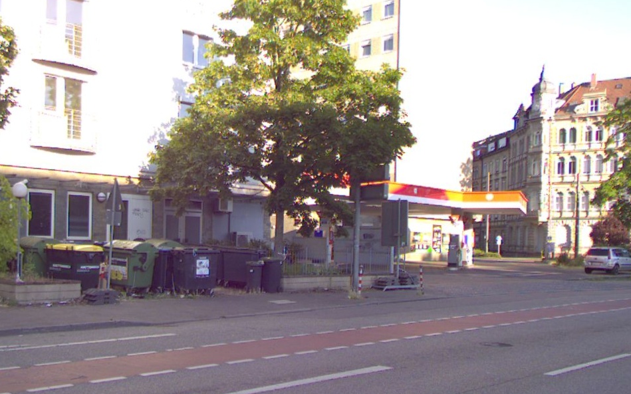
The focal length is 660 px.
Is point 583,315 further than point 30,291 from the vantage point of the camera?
Yes

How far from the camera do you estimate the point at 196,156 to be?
62.4 ft

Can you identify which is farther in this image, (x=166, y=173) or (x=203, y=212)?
(x=203, y=212)

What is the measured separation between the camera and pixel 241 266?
2075cm

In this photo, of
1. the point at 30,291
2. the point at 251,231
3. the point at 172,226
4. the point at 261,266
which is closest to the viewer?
the point at 30,291

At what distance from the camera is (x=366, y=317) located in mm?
14731

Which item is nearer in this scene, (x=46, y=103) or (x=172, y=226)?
(x=46, y=103)

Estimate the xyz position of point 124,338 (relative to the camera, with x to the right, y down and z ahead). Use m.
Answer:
(-3.15, 2.25, 10.49)

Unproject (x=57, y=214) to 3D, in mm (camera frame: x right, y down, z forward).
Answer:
(-8735, 531, 21375)

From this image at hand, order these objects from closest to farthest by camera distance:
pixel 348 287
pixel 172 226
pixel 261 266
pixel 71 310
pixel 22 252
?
1. pixel 71 310
2. pixel 22 252
3. pixel 261 266
4. pixel 348 287
5. pixel 172 226

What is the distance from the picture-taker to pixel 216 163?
63.3 ft

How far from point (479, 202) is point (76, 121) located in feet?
82.8

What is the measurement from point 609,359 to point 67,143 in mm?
17217

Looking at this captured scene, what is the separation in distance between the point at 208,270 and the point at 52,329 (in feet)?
22.5

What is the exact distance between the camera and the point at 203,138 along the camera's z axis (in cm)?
2021

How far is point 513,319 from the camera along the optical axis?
49.2 feet

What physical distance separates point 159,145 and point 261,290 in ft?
17.7

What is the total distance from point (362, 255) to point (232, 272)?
23.0ft

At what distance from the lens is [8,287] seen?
14.3 m

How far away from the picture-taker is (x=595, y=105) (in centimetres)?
8739

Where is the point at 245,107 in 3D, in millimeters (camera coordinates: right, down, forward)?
(-2025, -2433, 18923)

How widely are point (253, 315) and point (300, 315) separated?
3.67 feet

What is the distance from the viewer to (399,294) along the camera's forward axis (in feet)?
69.5
